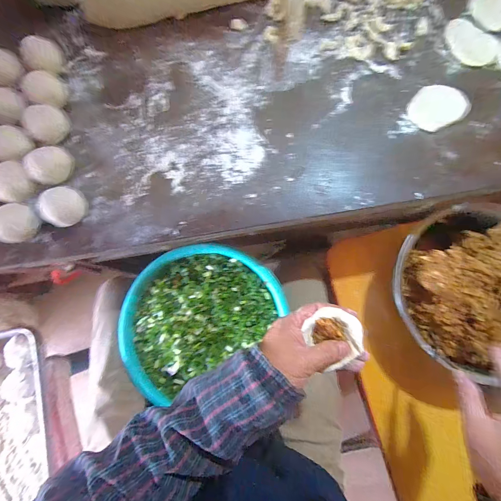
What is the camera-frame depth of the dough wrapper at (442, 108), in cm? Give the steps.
Edge pixels: (406, 108), (471, 108)
Physical size across the line of sight ≈ 9.6 cm
Size in the image = 471 − 406 = 65 px
Focal length ≈ 260 px
Distance = focal length × physical size ÷ size in the image = 260 × 9.6 ÷ 65 = 38.4 cm
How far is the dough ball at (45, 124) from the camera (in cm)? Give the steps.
Edge pixels: (21, 124), (70, 124)
Physical size across the line of sight ≈ 6.9 cm
Size in the image = 70 − 21 = 49 px
Distance = focal length × physical size ÷ size in the image = 260 × 6.9 ÷ 49 = 36.6 cm
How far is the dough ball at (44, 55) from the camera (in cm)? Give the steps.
Edge pixels: (19, 54), (63, 54)
Physical size across the line of sight ≈ 6.3 cm
Size in the image = 63 − 19 = 44 px
Distance = focal length × physical size ÷ size in the image = 260 × 6.3 ÷ 44 = 37.2 cm
